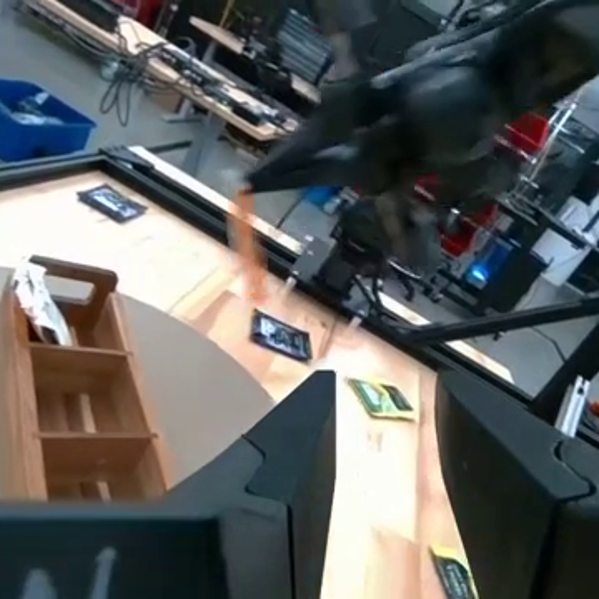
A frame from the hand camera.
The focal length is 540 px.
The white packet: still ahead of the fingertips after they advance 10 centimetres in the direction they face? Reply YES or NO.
YES.

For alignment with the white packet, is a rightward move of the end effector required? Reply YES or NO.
NO.

